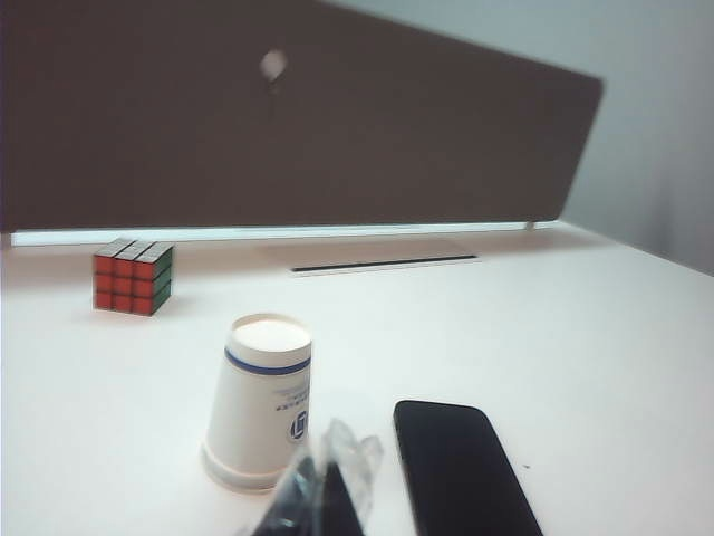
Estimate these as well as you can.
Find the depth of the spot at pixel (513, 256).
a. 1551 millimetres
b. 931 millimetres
b. 931 millimetres
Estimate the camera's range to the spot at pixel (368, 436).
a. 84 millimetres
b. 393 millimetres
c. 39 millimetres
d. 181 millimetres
b. 393 millimetres
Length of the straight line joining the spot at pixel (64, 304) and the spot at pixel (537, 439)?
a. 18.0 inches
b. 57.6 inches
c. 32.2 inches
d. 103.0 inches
a. 18.0 inches
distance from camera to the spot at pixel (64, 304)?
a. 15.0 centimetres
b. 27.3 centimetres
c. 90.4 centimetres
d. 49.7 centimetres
d. 49.7 centimetres
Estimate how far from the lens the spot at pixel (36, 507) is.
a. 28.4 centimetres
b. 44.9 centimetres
a. 28.4 centimetres
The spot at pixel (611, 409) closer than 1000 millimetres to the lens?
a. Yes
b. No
a. Yes
